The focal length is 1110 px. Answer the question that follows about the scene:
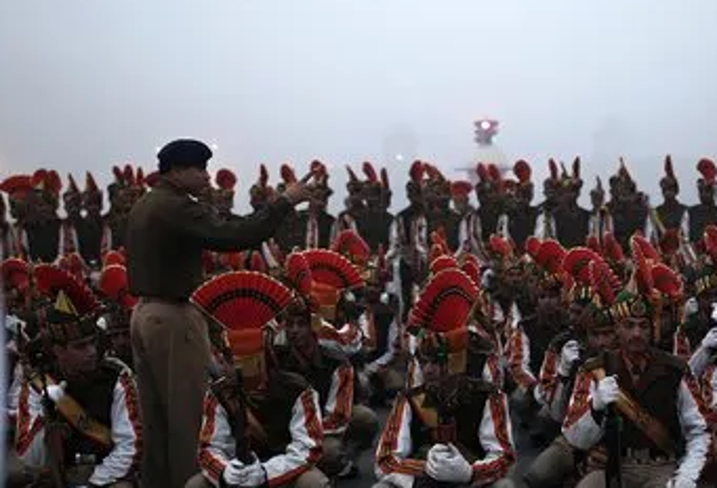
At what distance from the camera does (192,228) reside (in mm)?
6443

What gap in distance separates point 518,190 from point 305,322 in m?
9.97

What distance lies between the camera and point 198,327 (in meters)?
6.73

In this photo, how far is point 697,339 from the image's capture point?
9520 millimetres

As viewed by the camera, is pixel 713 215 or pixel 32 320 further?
pixel 713 215

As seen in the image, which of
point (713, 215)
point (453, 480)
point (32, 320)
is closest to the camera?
point (453, 480)

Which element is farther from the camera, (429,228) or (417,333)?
(429,228)

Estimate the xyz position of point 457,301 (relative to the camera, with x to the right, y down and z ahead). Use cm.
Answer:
(59, 35, 663)

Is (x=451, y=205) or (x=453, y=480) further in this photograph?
(x=451, y=205)

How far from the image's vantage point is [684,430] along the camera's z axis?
622 cm

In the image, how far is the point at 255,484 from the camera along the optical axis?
5.95 m

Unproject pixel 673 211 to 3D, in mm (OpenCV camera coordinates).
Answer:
(4544, -472, 15800)

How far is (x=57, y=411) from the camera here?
21.4 feet

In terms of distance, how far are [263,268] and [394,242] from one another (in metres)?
4.70

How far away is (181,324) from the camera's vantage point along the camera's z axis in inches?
261

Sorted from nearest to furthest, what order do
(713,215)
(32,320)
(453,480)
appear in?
(453,480), (32,320), (713,215)

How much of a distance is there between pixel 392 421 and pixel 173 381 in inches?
52.8

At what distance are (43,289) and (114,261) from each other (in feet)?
11.7

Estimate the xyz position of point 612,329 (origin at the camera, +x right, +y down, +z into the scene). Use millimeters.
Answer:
(1526, 510, 6570)

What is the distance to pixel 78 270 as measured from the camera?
11041 millimetres

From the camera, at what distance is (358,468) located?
8665 millimetres

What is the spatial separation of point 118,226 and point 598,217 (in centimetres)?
673

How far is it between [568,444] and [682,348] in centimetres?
228
